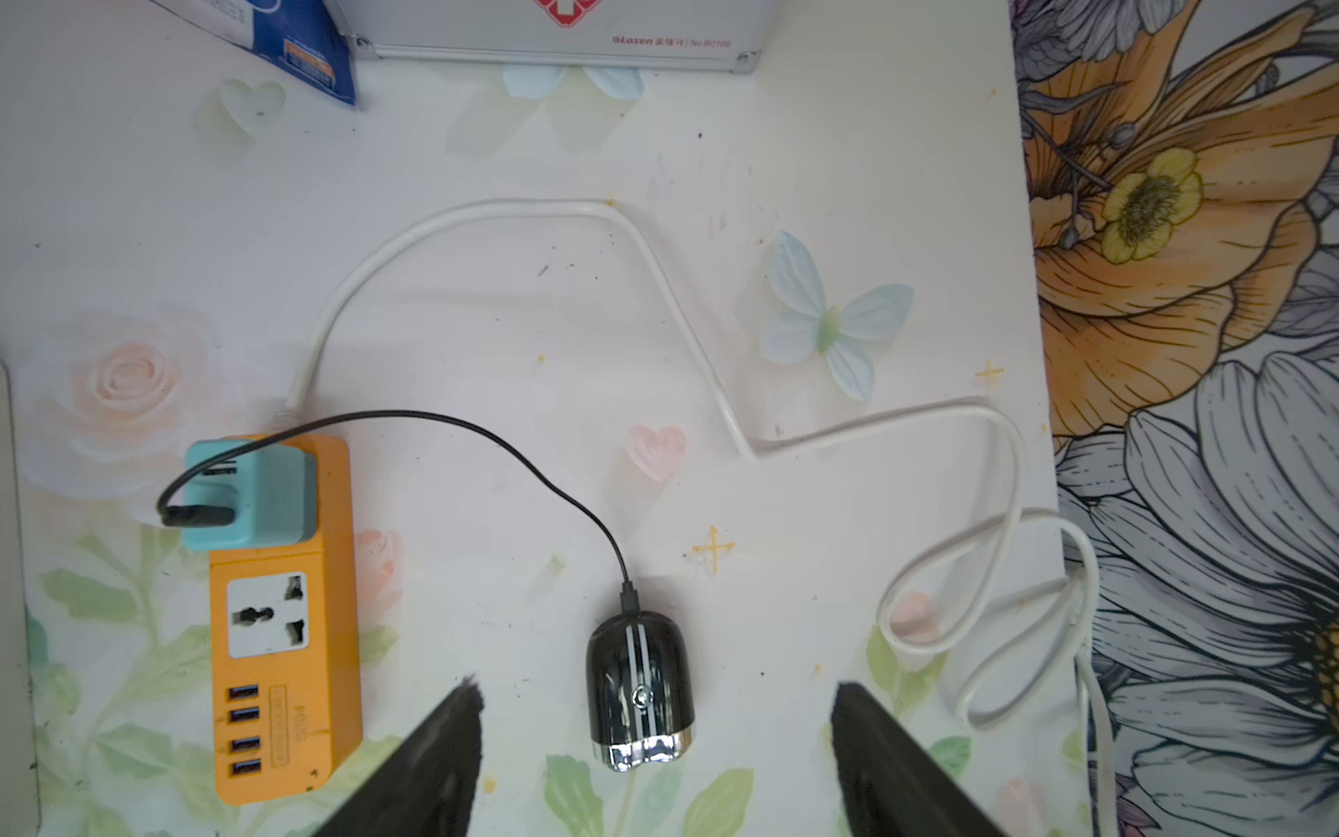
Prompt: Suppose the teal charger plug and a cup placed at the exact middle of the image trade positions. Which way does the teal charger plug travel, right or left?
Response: Right

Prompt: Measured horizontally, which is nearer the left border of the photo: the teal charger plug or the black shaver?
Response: The teal charger plug

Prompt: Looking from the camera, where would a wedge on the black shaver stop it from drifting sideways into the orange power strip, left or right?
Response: Left

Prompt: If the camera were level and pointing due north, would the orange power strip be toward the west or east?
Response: West

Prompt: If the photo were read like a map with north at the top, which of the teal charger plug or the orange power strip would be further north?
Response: The teal charger plug

